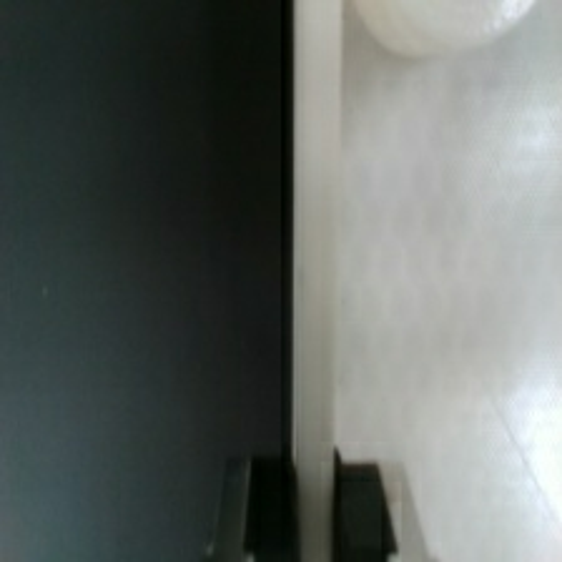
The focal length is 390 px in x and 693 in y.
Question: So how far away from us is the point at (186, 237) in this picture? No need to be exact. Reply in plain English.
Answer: It's roughly 10 cm from the lens.

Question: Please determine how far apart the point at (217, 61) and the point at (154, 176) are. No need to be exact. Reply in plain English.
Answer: It's about 2 cm.

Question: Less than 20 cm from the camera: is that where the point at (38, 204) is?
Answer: Yes

